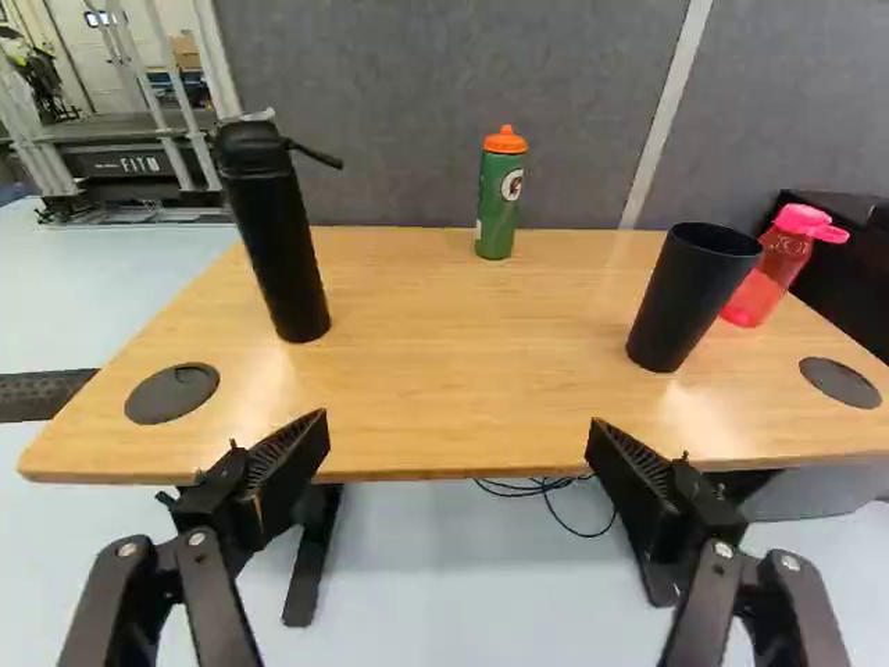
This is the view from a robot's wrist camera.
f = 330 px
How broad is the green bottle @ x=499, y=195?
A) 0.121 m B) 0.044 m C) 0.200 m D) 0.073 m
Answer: D
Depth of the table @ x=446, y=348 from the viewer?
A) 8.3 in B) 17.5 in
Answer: B
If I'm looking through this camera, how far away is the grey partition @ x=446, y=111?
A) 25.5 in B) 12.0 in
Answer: A
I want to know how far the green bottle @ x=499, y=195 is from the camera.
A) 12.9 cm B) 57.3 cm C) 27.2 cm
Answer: B
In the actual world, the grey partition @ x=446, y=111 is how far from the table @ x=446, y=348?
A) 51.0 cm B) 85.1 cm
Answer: A
